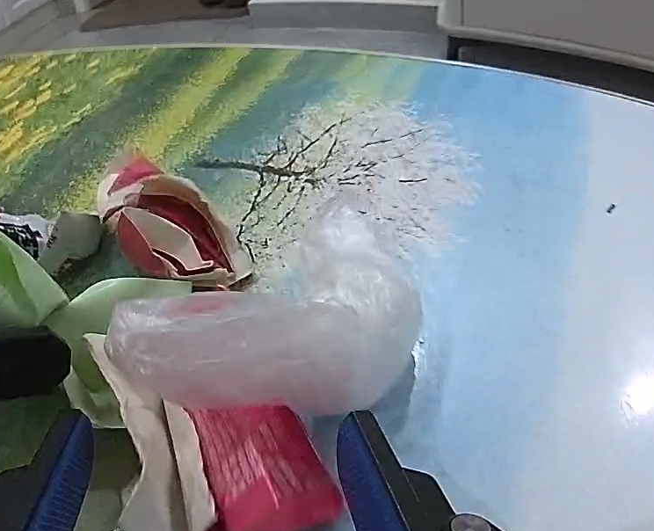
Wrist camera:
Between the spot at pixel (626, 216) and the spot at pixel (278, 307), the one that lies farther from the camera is the spot at pixel (626, 216).
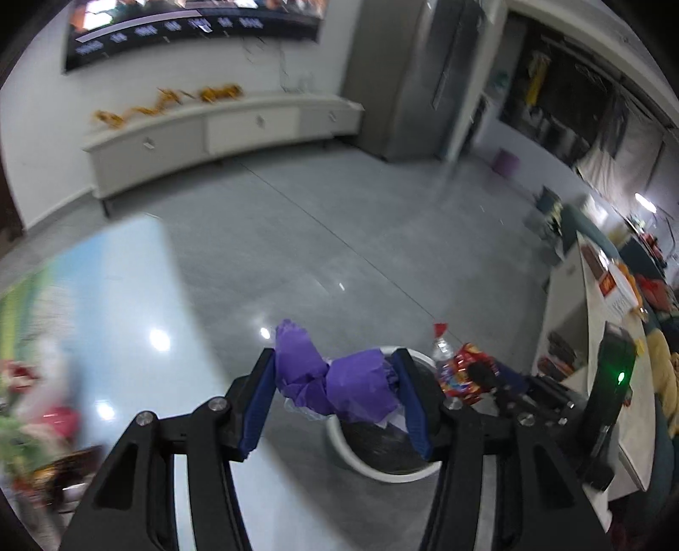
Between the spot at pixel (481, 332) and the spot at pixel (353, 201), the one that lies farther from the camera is the spot at pixel (353, 201).
